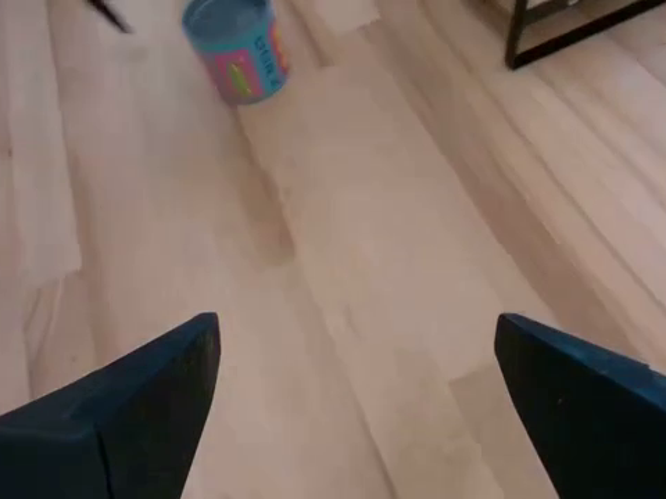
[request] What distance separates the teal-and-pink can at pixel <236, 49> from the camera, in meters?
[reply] 0.298
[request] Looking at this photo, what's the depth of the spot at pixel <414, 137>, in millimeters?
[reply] 305
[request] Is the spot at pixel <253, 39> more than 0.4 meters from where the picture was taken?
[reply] nope
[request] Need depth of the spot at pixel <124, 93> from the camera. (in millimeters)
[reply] 370
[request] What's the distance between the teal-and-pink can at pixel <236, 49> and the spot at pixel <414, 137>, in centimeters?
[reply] 13.2
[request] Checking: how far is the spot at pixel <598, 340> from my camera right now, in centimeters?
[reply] 23.3
